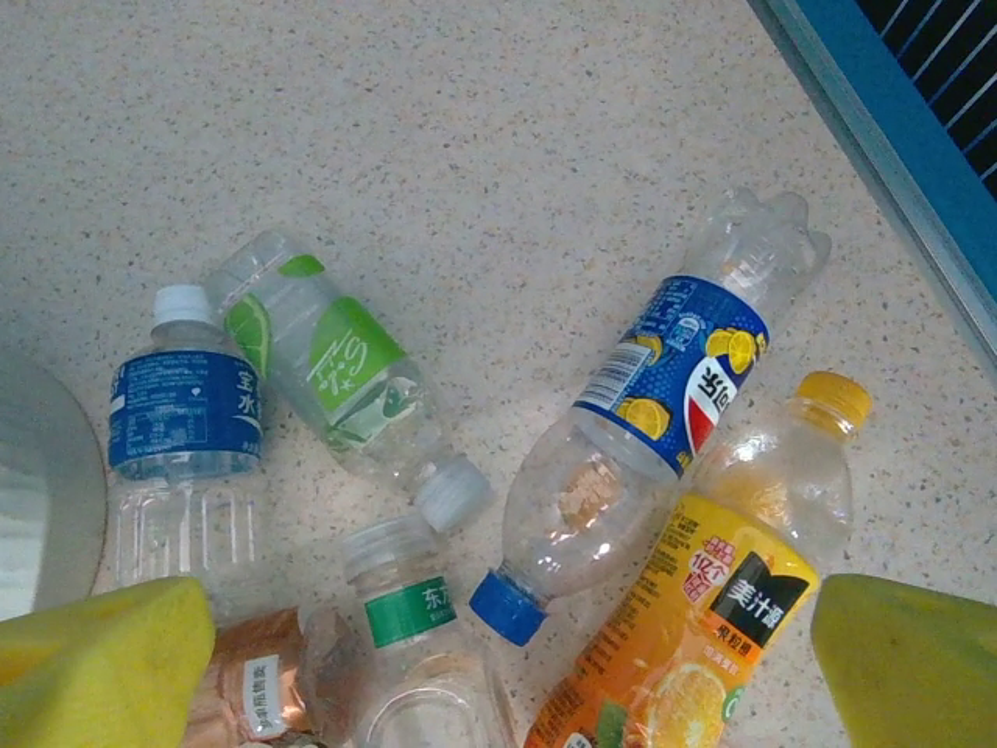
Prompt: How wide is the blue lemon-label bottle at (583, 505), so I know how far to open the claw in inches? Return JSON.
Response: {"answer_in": 2.1}

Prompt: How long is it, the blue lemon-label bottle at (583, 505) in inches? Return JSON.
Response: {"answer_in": 9.1}

